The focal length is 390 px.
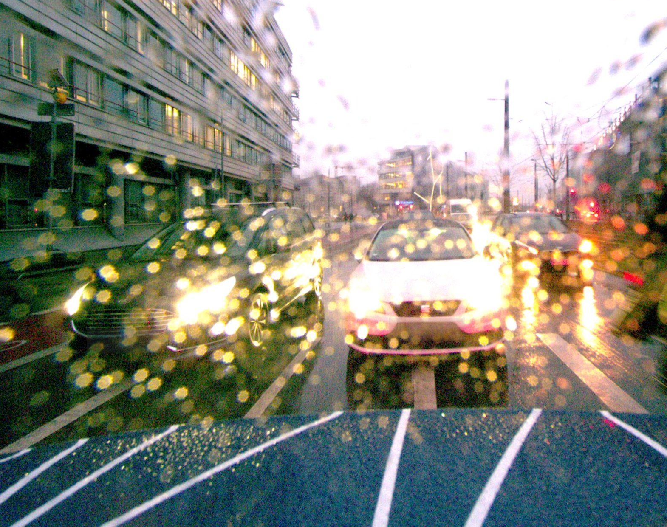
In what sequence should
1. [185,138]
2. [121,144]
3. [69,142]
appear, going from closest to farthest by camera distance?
1. [69,142]
2. [121,144]
3. [185,138]

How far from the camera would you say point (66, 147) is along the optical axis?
39.8 feet

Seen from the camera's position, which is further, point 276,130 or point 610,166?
point 276,130

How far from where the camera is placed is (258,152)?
35946 mm

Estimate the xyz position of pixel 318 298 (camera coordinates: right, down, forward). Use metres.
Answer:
(-0.22, 0.62, 7.57)

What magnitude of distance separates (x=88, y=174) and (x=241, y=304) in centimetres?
1660

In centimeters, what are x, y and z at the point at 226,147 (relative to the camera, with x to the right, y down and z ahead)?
(-737, -831, 2860)

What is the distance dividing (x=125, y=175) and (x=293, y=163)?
30.9m

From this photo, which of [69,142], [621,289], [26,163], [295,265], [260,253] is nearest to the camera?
[621,289]

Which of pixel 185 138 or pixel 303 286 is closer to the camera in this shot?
pixel 303 286

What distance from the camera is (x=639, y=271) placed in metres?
2.57

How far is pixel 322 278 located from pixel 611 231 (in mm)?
26866

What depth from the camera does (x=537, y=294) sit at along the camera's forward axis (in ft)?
23.3

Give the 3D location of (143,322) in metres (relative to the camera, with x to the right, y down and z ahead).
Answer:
(-1.67, 0.51, 4.04)

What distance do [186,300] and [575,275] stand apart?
7391 millimetres

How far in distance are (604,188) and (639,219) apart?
39886 mm

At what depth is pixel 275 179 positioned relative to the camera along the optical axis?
29076 mm

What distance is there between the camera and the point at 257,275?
16.9 ft

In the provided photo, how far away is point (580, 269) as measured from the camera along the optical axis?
7.83m

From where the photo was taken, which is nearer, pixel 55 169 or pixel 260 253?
pixel 260 253

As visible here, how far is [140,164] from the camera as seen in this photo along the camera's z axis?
21.6 metres

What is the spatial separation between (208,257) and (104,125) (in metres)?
13.6

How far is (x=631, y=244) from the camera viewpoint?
2.56m
